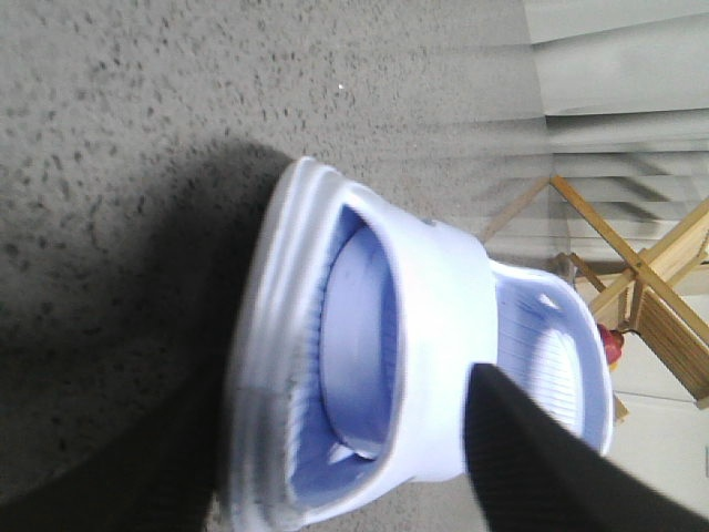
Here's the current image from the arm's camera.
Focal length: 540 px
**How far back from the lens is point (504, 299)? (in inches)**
Approximately 8.1 in

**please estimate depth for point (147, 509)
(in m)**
Approximately 0.064 m

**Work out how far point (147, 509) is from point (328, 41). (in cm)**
Approximately 17.7 cm

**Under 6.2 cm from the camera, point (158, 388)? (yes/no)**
No

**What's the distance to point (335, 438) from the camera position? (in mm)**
Approximately 152 mm

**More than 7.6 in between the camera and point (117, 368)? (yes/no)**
No

